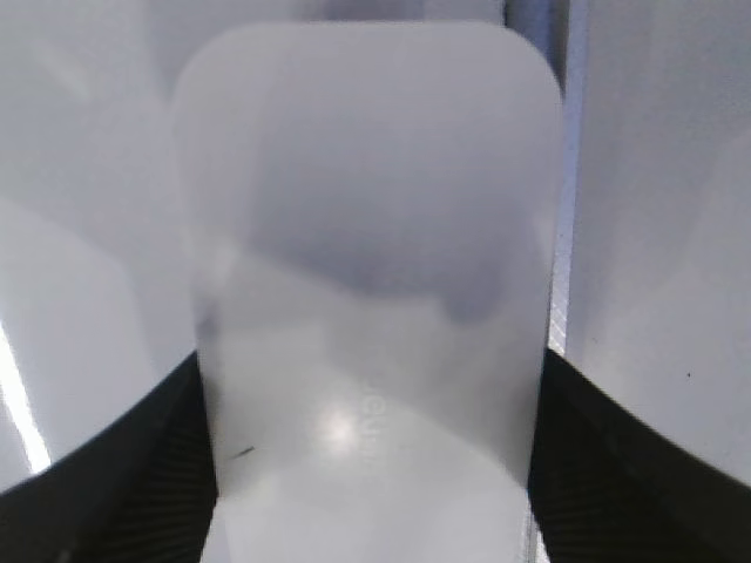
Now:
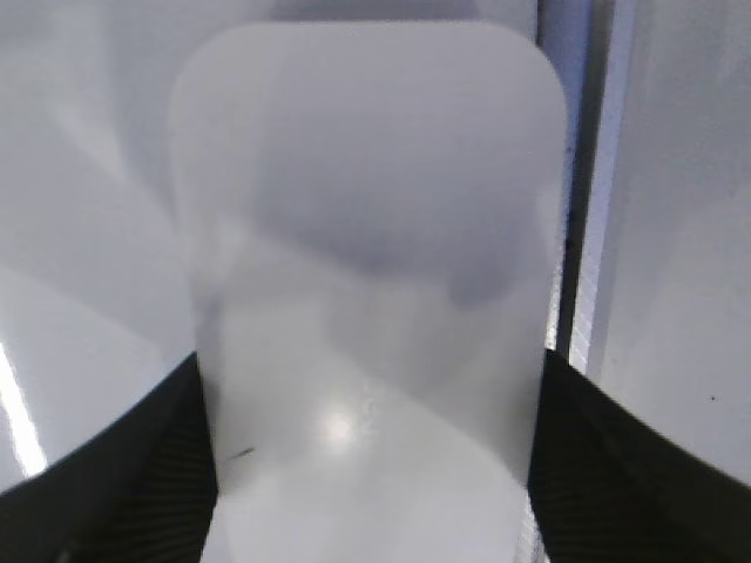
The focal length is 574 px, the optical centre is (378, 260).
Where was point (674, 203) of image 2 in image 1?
[636, 189]
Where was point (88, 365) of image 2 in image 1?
[113, 347]
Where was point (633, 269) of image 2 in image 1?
[603, 251]
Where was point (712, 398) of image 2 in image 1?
[689, 375]
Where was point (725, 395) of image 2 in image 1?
[700, 372]
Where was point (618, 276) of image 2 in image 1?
[590, 258]
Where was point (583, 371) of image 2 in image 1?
[563, 348]
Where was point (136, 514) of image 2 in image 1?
on the gripper
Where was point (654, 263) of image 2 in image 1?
[622, 245]
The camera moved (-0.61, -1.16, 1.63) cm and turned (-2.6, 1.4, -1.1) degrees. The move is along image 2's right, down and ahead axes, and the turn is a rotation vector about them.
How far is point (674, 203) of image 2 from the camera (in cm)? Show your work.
Match in image 1: (636, 189)
Lens distortion: small
Without the rotation = (636, 189) rotated by (2.6, -1.4, 1.1) degrees = (622, 168)
Disparity in x = 622 − 674 = -52 px
Pixels from centre = 622 − 378 = 244 px
Depth = (focal length × move right − pixels from centre × move ahead) / disparity = (574 × (-0.61) − 244 × 1.63) / (-52) = (-350.14 − 397.72) / (-52) = -747.86 / (-52) = 14.4 cm
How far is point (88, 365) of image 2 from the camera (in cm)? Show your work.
Match in image 1: (113, 347)
Lens distortion: small
Without the rotation = (113, 347) rotated by (2.6, -1.4, 1.1) degrees = (96, 316)
Disparity in y = 316 − 365 = -49 px
Pixels from centre = 316 − 260 = 56 px
Depth = (focal length × move down − pixels from centre × move ahead) / disparity = (574 × (-1.16) − 56 × 1.63) / (-49) = (-665.84 − 91.28) / (-49) = -757.12 / (-49) = 15.5 cm
